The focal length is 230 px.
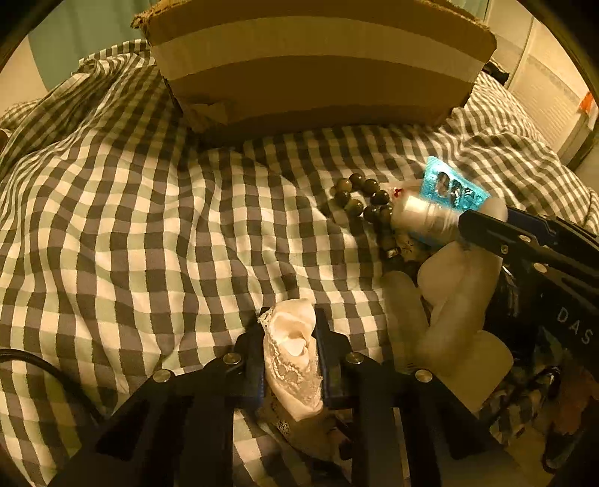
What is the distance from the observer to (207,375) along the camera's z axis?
68 millimetres

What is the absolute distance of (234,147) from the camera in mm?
179

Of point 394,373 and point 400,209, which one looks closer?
point 394,373

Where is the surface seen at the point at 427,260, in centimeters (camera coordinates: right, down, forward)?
(8.7, 0.2, 12.7)

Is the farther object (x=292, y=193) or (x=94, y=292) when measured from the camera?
(x=292, y=193)

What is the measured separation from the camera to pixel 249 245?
0.463ft

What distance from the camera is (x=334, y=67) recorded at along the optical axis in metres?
0.114

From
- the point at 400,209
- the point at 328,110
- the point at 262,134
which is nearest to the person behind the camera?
the point at 400,209

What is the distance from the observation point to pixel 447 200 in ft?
0.440

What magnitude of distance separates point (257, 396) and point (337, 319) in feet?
0.244

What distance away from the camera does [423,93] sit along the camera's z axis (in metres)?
0.138

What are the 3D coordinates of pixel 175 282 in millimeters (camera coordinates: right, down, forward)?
(-51, 11, 92)

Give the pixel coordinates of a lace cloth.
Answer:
(295, 359)

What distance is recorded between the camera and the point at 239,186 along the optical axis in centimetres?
15.5

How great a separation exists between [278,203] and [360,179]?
6.3 centimetres

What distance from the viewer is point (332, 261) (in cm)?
15.0

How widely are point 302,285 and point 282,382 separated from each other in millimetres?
65

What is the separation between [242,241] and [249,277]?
2.5 cm
